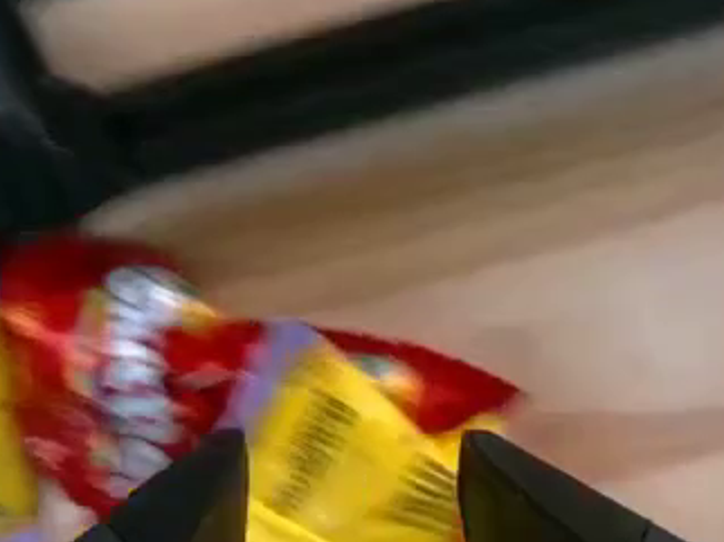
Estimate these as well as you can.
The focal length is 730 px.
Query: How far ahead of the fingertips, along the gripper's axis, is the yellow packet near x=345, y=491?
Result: 19 millimetres
